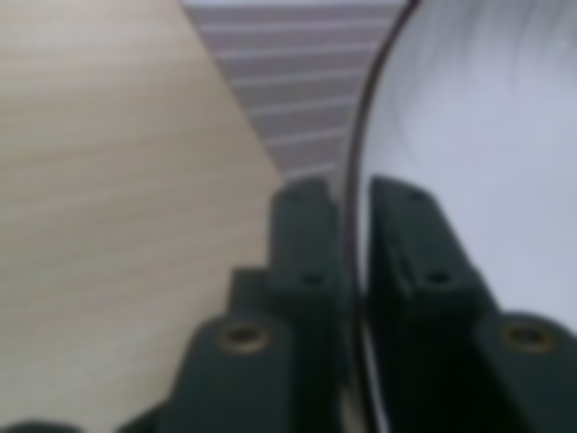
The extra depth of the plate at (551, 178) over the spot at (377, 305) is 9 cm.
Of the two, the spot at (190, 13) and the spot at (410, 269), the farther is the spot at (190, 13).
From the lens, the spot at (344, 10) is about 27 cm away.
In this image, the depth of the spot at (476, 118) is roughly 17 cm.
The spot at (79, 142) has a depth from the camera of 18 cm.
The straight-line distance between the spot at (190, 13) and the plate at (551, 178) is 13 cm.
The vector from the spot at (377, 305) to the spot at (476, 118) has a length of 10 cm.
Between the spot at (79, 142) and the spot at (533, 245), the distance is 13 cm.
